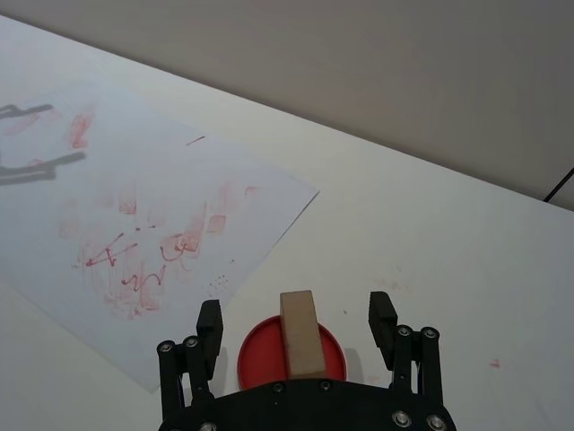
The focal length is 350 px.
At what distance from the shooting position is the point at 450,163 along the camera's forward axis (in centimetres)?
39.3

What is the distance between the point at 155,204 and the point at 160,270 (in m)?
0.062

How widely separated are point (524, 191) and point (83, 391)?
44.2cm

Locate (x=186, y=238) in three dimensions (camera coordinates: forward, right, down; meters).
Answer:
(0.279, -0.081, 0.018)

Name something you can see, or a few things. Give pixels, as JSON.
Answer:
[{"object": "stamp", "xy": [302, 334]}]

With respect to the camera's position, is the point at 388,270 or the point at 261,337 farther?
the point at 388,270

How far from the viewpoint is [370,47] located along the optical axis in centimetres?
34.1

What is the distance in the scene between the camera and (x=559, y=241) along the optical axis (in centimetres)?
33.8

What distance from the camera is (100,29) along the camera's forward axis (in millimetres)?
423

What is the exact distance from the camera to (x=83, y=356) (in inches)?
8.72

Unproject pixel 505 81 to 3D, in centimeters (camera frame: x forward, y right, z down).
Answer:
(32.2, 20.0, -12.4)

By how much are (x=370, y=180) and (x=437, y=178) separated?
0.075 meters

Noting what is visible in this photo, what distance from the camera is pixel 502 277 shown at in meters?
0.303

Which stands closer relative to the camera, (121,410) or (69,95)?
(121,410)

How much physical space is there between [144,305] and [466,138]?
34.5 cm

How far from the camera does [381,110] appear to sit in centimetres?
37.9

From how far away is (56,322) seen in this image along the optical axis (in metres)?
0.230

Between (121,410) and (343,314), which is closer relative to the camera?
(121,410)
